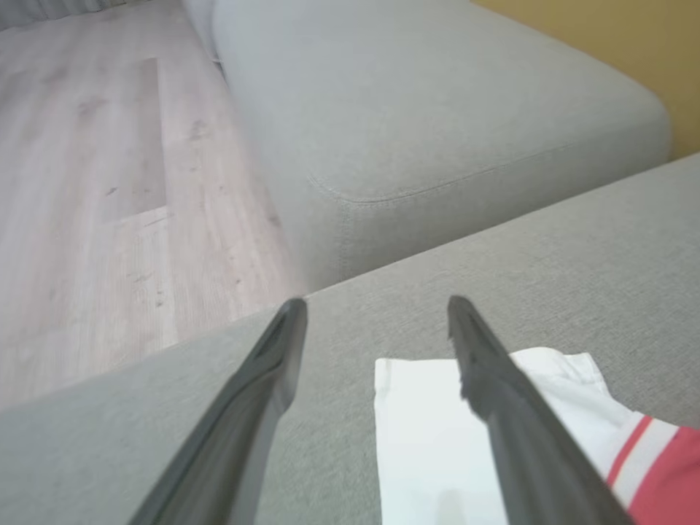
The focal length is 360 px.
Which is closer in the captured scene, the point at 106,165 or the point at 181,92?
the point at 106,165

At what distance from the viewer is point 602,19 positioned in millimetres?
582

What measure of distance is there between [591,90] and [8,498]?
699 mm

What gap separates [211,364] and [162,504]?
20.2 cm

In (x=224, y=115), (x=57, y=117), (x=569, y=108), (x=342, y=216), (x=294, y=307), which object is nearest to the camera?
(x=294, y=307)

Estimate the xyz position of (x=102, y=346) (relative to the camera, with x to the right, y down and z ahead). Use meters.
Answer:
(-0.471, 0.161, 0.696)

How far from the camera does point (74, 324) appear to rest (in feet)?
2.42

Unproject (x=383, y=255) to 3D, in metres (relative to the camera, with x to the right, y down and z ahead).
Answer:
(0.039, -0.008, 0.405)

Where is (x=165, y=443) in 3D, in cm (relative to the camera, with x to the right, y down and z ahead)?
(-10.2, 10.1, 19.8)

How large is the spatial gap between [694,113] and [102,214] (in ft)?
4.14

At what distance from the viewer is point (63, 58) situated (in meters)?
1.88

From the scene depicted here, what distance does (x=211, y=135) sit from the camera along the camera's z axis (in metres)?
1.19

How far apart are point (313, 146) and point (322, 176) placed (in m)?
0.06

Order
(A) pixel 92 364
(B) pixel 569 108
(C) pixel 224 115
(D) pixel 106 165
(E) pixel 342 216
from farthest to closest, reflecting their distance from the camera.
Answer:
(C) pixel 224 115
(D) pixel 106 165
(A) pixel 92 364
(B) pixel 569 108
(E) pixel 342 216

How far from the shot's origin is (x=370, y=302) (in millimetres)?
258

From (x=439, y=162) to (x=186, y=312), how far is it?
580mm

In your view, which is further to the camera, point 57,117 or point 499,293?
point 57,117

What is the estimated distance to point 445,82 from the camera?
48.6 centimetres

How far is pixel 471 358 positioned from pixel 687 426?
177mm

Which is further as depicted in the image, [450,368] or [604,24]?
[604,24]

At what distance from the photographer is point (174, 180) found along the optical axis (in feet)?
3.41

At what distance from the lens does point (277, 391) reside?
7.8 centimetres

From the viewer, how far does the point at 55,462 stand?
0.20 meters
